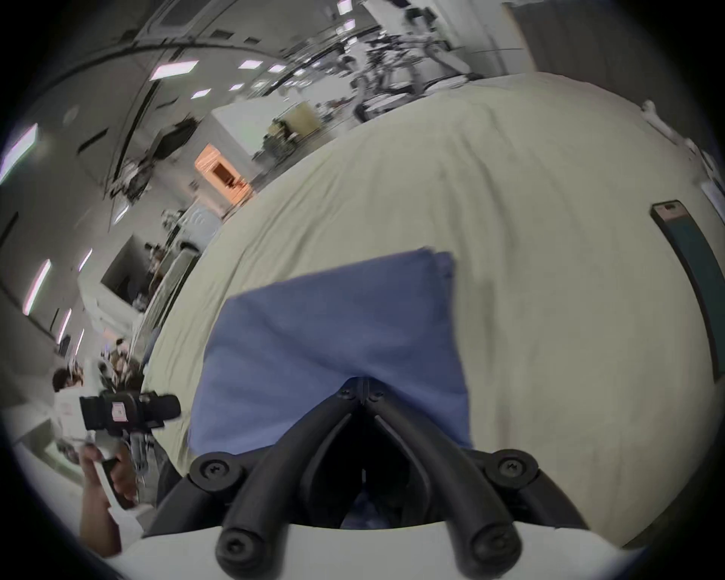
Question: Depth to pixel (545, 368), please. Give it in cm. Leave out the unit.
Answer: 7.8

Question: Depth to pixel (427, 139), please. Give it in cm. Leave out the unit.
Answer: 26.5

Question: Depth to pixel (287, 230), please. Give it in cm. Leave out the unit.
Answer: 33.3

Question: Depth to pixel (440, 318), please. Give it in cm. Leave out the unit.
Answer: 12.2

